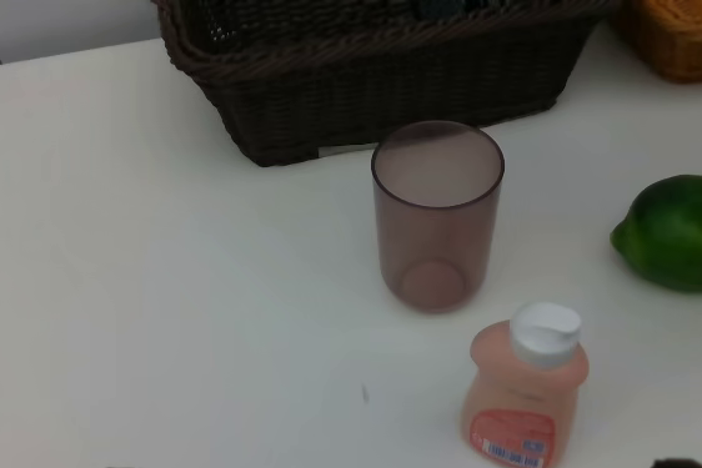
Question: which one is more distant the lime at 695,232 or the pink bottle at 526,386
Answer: lime

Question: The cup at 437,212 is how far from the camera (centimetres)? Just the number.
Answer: 37.2

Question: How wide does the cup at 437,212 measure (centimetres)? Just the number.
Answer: 6.3

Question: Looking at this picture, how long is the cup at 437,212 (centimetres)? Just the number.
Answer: 11.3

